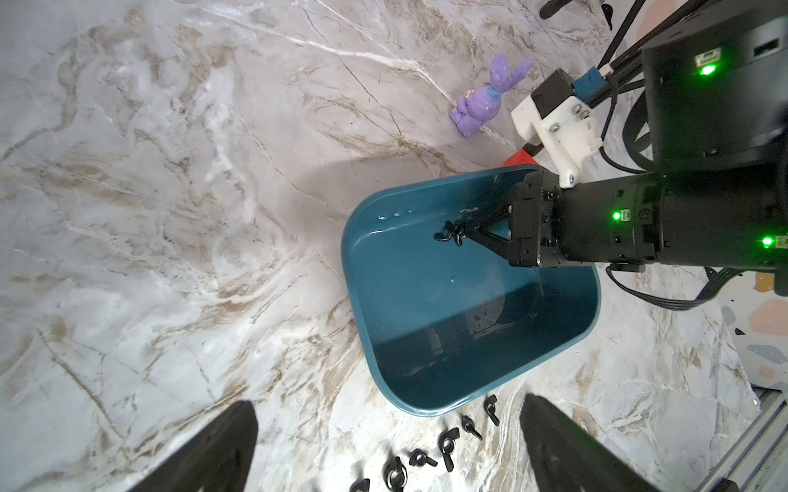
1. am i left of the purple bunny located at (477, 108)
Yes
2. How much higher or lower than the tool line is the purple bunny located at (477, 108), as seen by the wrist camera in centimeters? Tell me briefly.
That's 8.7cm up, gripper frame.
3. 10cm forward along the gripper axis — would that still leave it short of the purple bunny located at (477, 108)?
Yes
